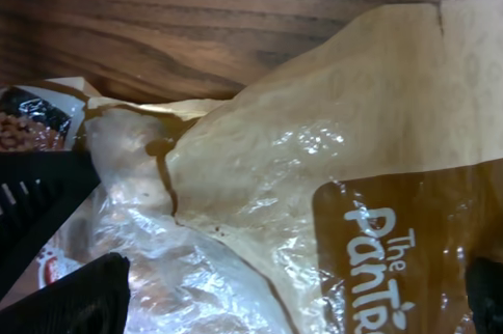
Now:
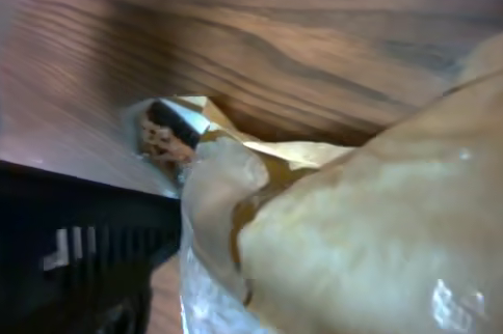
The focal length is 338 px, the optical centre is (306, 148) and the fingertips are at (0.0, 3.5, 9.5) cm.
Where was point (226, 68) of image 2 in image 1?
[115, 70]
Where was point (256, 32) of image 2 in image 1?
[150, 43]
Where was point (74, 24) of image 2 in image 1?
out of view
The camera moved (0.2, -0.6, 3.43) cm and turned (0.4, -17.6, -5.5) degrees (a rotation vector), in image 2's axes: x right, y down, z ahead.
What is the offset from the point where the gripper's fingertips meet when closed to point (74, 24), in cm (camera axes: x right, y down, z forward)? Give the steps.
Same point in image 1: out of view, so can't triangulate
Depth ≈ 18.8 cm
Right of the camera ≈ -13.1 cm
Down from the camera ≈ -7.0 cm
From the fingertips = (right, down, depth) - fingertips = (-13.1, -7.0, 18.8) - (0.0, 3.5, 9.5) = (-13.1, -10.5, 9.3) cm
Between the fingers? no
